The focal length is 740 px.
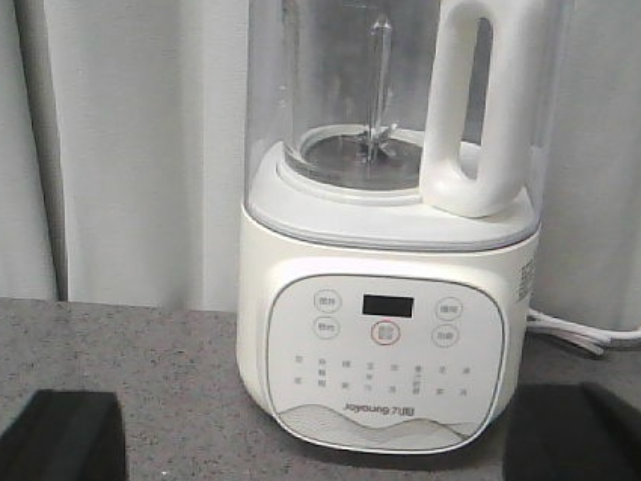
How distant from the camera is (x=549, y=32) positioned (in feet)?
1.41

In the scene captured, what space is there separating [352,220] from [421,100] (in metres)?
0.09

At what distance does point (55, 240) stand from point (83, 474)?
0.62 metres

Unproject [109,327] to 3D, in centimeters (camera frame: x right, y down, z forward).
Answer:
(-18.3, 7.6, 65.1)

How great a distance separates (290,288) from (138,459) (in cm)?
17.0

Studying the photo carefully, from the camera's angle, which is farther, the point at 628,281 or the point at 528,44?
the point at 628,281

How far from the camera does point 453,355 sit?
460 mm

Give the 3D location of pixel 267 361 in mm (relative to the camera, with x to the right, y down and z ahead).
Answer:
(-34, 77, 475)

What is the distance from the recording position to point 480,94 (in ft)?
1.49

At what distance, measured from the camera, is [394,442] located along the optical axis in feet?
1.60

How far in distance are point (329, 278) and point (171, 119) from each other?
25.1cm

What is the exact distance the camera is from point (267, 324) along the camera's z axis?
18.27 inches

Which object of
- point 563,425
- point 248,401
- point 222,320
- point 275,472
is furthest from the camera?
point 222,320

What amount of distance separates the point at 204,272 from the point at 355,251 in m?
0.26

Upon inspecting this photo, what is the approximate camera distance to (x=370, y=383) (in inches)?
18.53

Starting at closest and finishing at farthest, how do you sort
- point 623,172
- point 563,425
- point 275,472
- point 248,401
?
point 563,425 → point 275,472 → point 248,401 → point 623,172

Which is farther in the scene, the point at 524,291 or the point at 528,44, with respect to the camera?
the point at 524,291

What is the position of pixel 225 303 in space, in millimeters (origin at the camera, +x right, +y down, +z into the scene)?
(-86, 57, 676)

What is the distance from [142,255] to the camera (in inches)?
26.11

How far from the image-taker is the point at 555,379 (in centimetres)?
60.5

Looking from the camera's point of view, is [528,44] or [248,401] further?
[248,401]

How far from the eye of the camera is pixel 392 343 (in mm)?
458

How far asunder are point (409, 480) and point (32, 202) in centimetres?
39.2
